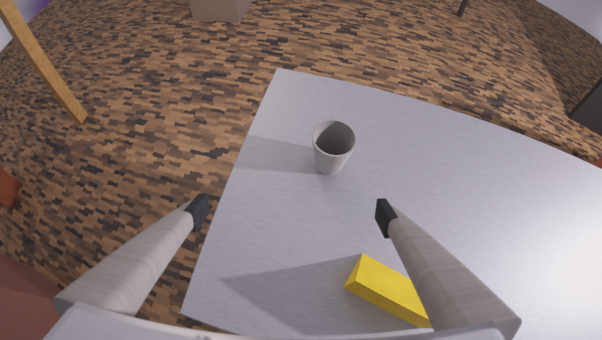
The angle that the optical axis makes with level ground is 62 deg.
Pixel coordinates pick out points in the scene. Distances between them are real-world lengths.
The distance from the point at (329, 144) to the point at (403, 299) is 27.6cm.
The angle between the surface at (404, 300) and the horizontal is 54 deg.
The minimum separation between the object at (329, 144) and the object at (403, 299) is 13.9cm.
